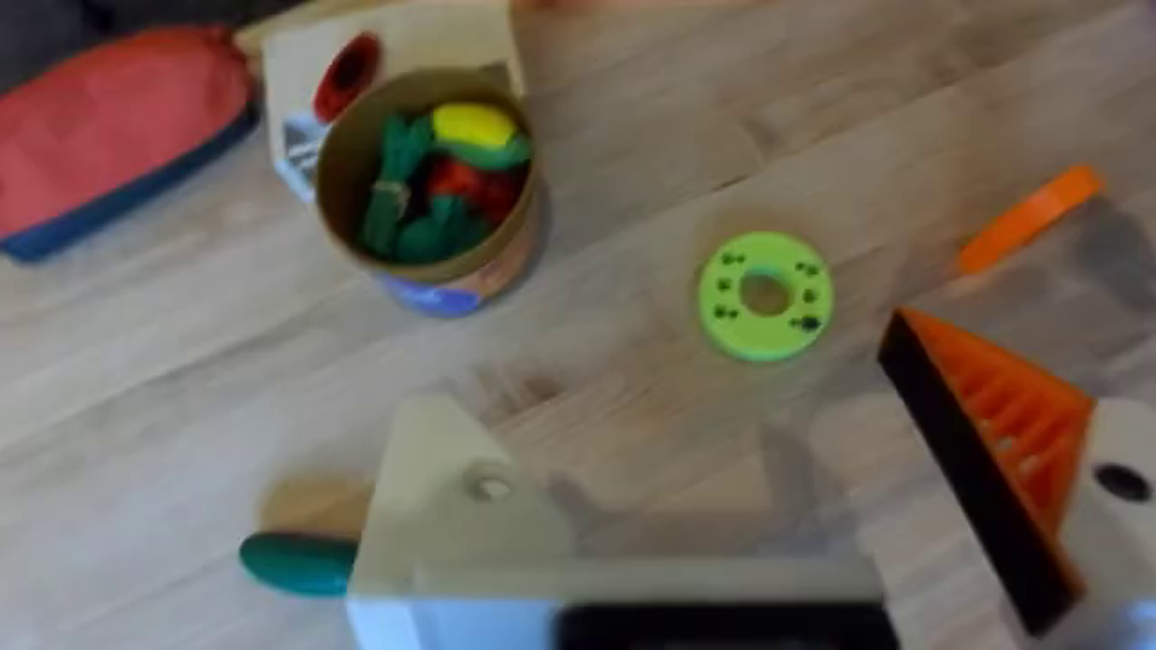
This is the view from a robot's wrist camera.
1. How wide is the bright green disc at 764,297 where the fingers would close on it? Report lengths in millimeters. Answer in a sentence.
The estimated width of the bright green disc at 764,297 is 92 millimeters.
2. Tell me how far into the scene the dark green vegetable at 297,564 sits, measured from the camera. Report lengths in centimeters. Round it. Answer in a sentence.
In camera coordinates, the dark green vegetable at 297,564 has a depth of 41 centimeters.
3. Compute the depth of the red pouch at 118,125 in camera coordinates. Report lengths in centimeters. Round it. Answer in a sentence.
In this image, the depth of the red pouch at 118,125 is roughly 48 centimeters.
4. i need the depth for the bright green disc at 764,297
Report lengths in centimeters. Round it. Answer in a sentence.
Measured from the camera, the bright green disc at 764,297 is 48 centimeters away.
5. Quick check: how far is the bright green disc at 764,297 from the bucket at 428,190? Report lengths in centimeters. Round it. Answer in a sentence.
From the bright green disc at 764,297 to the bucket at 428,190 it is 25 centimeters.
